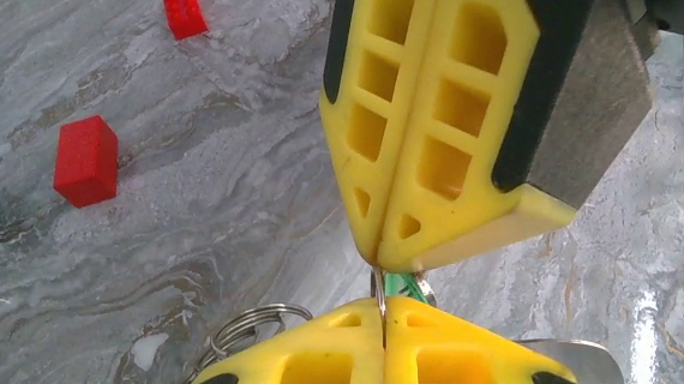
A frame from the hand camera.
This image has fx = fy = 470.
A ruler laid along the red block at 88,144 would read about 6.5 cm.
